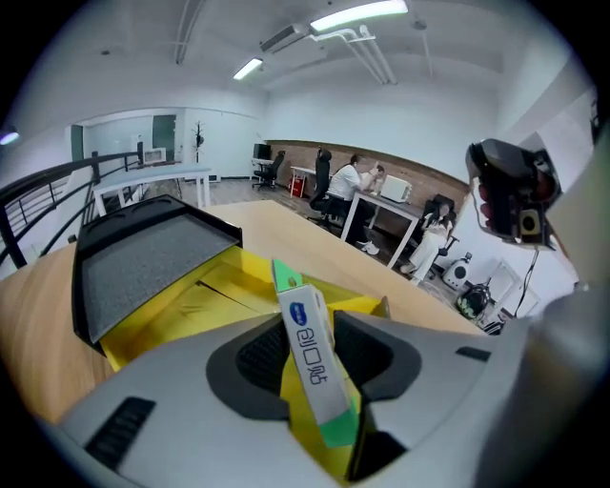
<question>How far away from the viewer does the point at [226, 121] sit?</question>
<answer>3.121 m</answer>
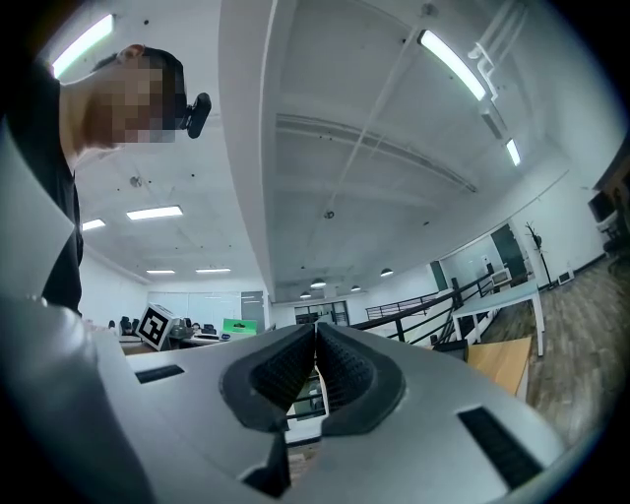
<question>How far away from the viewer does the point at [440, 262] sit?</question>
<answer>5.542 m</answer>
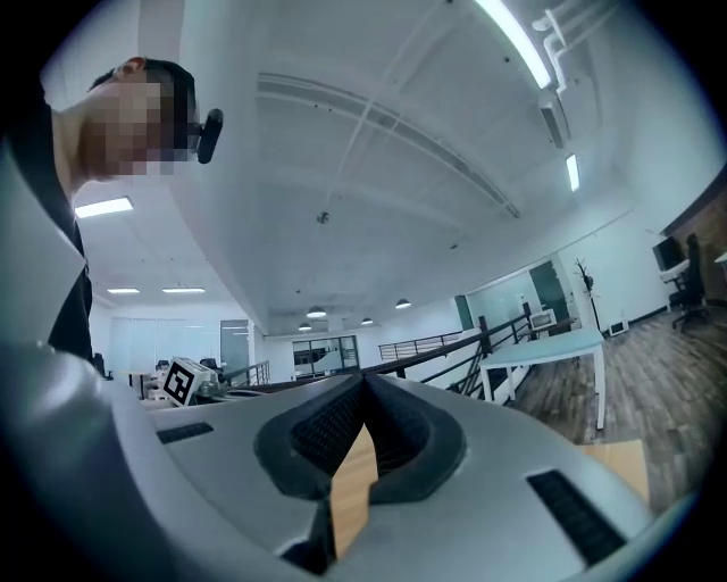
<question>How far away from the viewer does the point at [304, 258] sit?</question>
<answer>4.165 m</answer>
